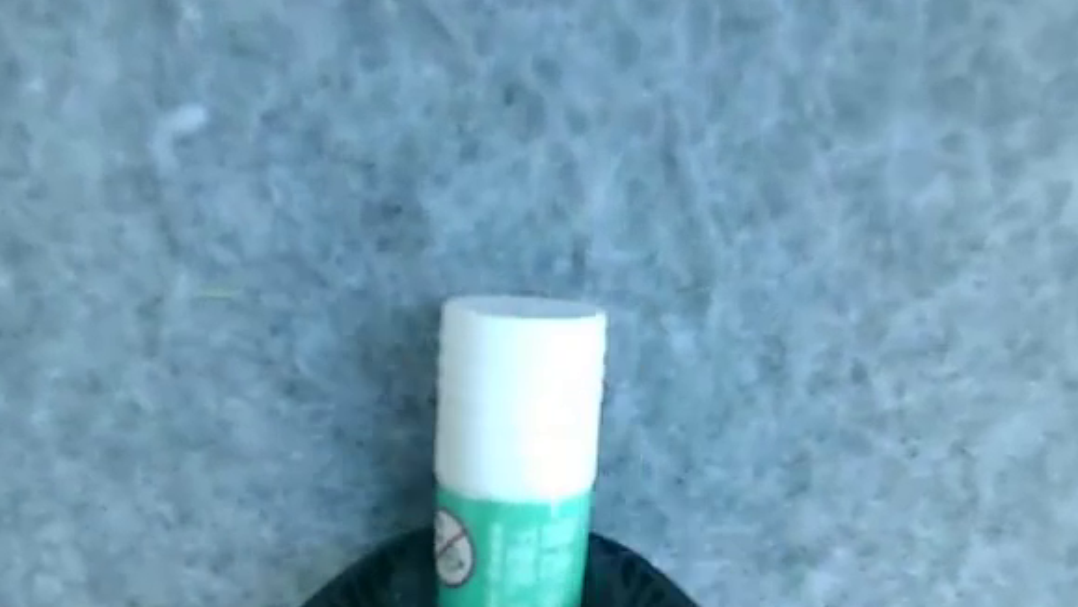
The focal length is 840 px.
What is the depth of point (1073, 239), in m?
0.11
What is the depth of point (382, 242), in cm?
10.7
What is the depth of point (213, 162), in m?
0.10
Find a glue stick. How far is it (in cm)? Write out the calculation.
Pixel: (518, 432)
Opposite edges: (437, 567), (582, 573)
Size in pixels = √((582 − 437)² + (573 − 567)²) = 145 px
True size ≈ 1.8 cm
Depth = focal length × true size ÷ size in pixels = 840 × 1.8 ÷ 145 = 10.4 cm
